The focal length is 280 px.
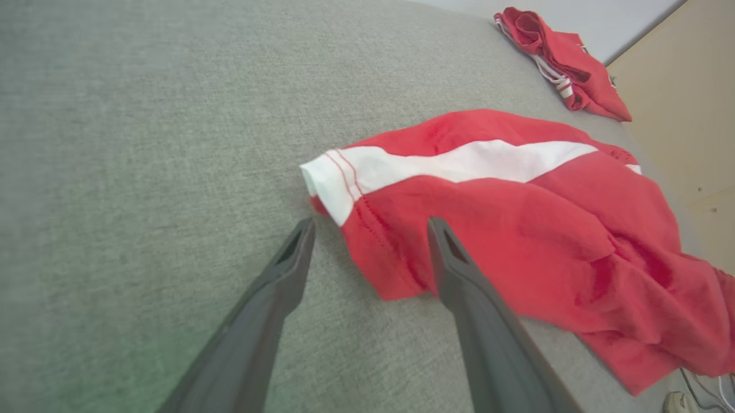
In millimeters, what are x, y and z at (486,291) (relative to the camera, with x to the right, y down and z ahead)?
(32, 19, 75)

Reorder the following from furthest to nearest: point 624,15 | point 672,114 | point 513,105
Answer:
point 672,114 → point 624,15 → point 513,105

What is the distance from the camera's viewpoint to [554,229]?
138 mm

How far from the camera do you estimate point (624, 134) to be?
0.389 metres

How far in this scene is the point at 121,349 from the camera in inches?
3.22

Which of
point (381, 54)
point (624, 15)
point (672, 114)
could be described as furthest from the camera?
point (672, 114)

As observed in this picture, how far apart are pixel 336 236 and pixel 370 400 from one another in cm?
6.7

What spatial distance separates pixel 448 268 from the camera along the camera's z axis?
0.085 meters

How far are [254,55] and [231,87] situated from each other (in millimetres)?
32

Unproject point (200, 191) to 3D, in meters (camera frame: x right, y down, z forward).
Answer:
(-0.067, -0.011, 0.109)

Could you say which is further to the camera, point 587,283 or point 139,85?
point 587,283

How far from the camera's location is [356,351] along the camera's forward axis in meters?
0.111

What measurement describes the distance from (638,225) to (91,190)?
0.846ft

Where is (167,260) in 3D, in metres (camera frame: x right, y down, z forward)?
(-0.070, 0.014, 0.096)

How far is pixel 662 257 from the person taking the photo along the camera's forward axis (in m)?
0.146

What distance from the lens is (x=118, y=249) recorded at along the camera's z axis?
9.1cm

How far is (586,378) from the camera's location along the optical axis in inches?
6.52

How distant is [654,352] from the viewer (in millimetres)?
166

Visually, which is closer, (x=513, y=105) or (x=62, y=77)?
(x=62, y=77)

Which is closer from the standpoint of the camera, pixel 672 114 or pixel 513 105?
pixel 513 105

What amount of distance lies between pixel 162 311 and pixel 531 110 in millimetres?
326

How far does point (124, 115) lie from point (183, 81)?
0.031m

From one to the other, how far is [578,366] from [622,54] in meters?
1.431
